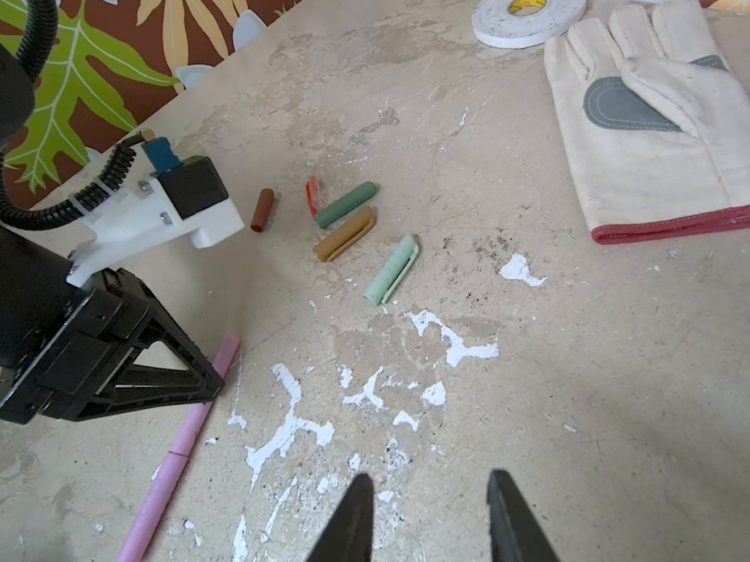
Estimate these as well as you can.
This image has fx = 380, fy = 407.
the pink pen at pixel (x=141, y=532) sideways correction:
17 cm to the left.
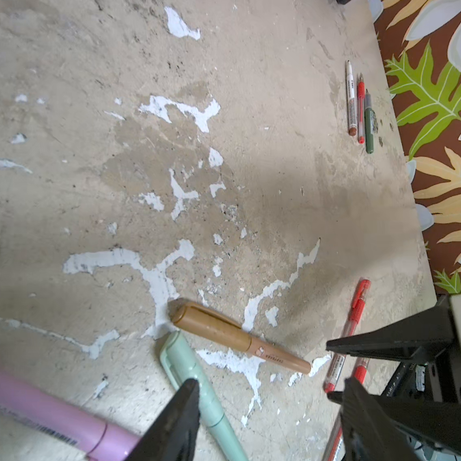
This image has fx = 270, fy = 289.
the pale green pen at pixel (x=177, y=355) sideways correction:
5 cm to the left.
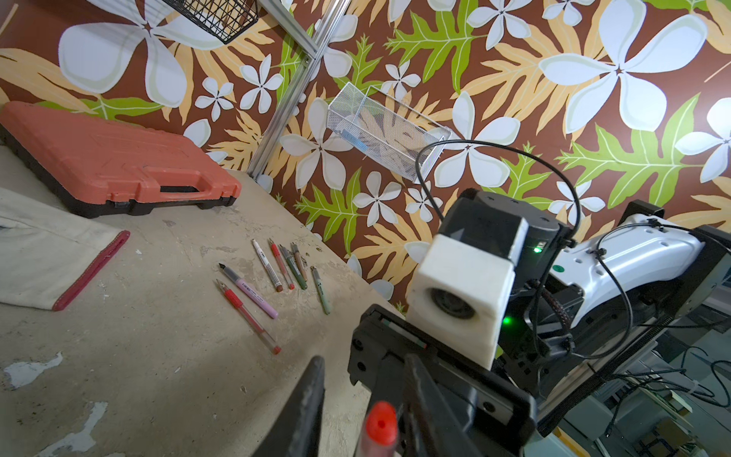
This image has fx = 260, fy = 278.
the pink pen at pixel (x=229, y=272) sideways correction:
21 cm to the left.
